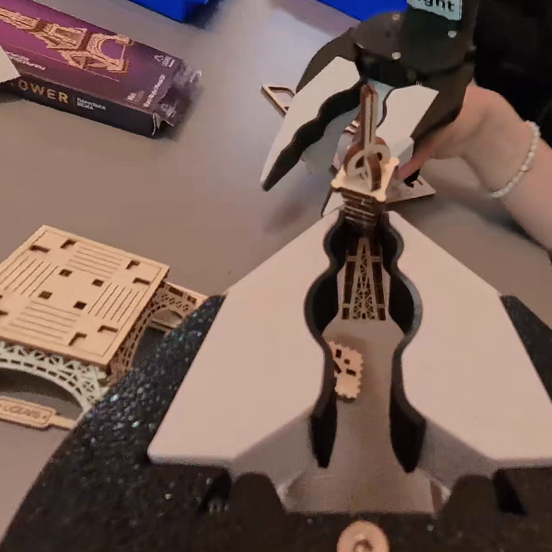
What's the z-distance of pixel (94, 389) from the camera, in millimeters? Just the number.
159
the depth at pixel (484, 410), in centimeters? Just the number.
6.6
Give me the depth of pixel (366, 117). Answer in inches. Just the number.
3.7
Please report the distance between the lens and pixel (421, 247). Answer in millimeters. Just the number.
108
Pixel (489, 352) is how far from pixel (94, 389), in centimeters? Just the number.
13.1
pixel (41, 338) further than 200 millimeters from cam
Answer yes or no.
no
